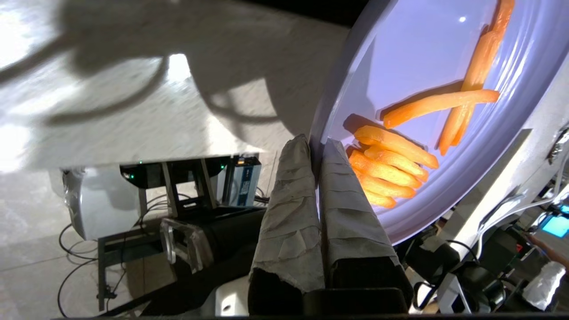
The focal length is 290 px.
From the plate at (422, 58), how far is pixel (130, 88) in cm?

15.4 cm.

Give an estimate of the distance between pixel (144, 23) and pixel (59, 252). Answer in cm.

133.8 cm.

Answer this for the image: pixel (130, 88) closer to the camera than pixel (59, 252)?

Yep.

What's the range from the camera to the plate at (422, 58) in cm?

14.2 cm.

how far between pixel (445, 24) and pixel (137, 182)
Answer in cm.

92.5 cm.

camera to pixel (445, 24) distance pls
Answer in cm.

13.5 cm.

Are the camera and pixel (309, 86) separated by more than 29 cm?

Nope.

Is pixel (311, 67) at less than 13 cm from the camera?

Nope.

